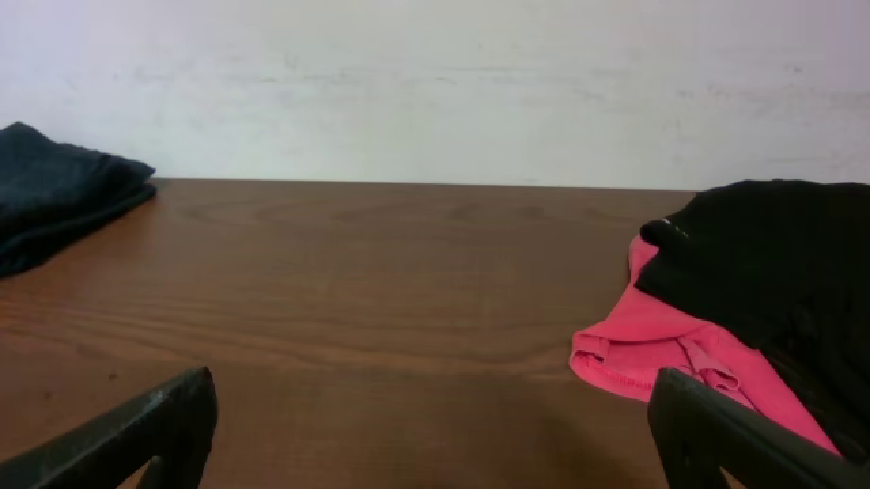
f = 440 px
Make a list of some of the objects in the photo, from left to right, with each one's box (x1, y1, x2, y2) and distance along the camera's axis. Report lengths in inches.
1. black cloth: [0, 122, 156, 277], 18.8 in
2. pink cloth: [570, 236, 839, 454], 13.1 in
3. black cloth: [636, 181, 870, 465], 14.9 in

